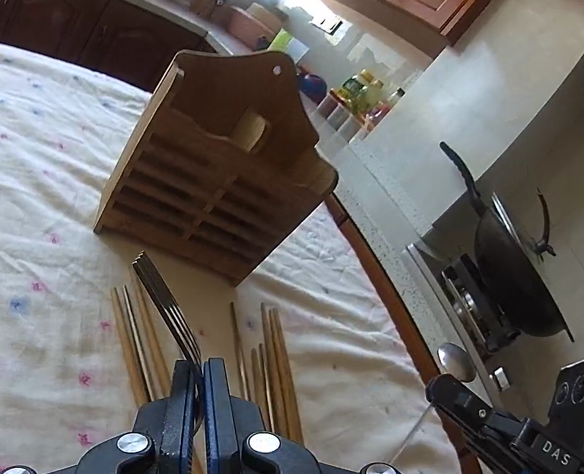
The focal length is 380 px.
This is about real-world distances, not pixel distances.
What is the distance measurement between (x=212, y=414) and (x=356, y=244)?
0.589m

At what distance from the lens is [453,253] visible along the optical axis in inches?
40.17

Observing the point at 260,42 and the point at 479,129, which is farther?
the point at 260,42

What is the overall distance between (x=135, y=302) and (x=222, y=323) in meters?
0.077

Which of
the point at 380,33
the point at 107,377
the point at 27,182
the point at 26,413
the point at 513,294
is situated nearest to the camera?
the point at 26,413

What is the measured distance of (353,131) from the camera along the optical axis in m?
1.154

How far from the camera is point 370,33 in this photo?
1.427 m

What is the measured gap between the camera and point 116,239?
27.3cm

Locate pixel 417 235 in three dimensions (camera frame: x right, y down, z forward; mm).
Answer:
(307, -9, 892)

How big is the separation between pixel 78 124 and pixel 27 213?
0.539ft

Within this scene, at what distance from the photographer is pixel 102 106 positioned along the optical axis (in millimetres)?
404

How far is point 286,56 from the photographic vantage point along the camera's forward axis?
282 mm

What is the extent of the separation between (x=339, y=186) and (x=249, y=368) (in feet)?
1.580

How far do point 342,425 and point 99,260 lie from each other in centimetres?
25.3

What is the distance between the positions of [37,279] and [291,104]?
9.32 inches

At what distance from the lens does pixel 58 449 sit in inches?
5.45

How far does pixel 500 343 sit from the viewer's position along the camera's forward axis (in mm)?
667

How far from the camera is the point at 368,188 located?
0.850 m

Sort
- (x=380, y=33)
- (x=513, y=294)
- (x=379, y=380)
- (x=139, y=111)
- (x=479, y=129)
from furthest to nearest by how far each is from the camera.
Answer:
(x=380, y=33)
(x=479, y=129)
(x=513, y=294)
(x=139, y=111)
(x=379, y=380)

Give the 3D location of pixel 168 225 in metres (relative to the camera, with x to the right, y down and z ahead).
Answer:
(-0.094, -0.010, 0.282)

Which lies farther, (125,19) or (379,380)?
(125,19)

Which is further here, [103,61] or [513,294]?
[103,61]

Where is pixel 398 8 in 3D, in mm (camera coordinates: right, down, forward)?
(378, -708, 1007)
